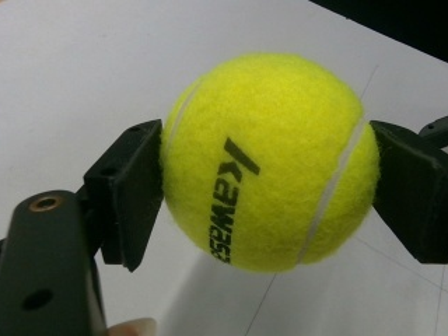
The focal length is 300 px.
Operator: Determine whether the yellow-green tennis ball near x=270, y=153 is narrower than 8.2 cm. Return a boolean.
Robot: true
Operator: Looking at this photo, what's the depth of the yellow-green tennis ball near x=270, y=153? Use centimetres.
Robot: 7.6 cm
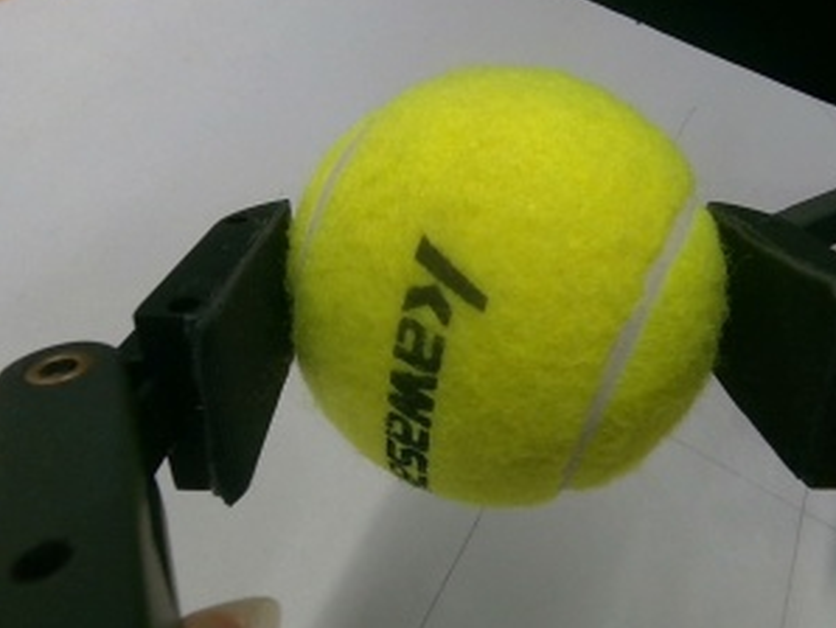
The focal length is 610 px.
Operator: Looking at this photo, what's the depth of the yellow-green tennis ball near x=509, y=267? Use centimetres.
Robot: 7.6 cm
